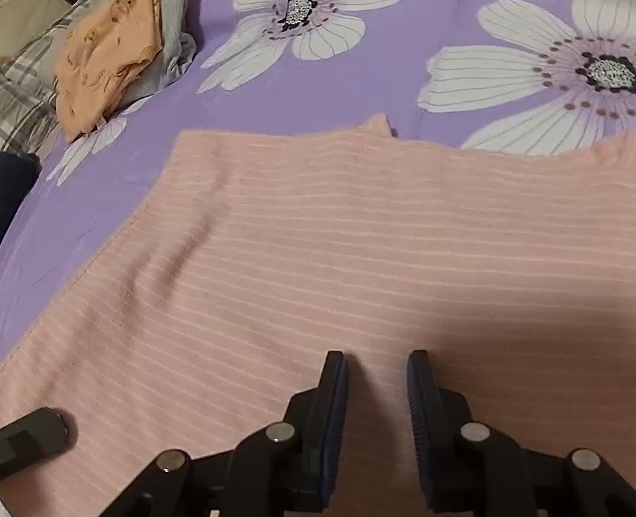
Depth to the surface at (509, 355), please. Roughly 10.0 centimetres from the viewpoint.
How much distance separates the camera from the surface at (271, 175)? Maybe 18.5 centimetres.
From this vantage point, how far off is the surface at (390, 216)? Somewhere near 14.4 centimetres.
